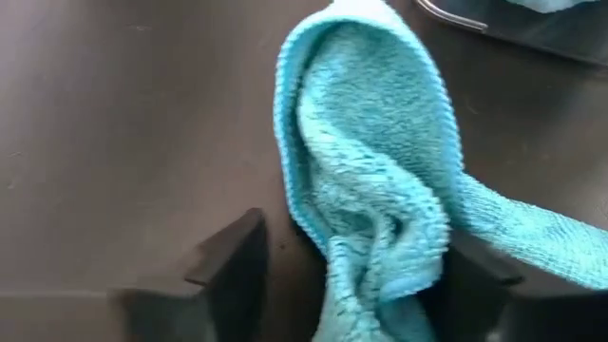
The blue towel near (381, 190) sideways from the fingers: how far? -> Right by 0.9 cm.
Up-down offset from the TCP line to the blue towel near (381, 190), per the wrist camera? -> Up by 2.4 cm.
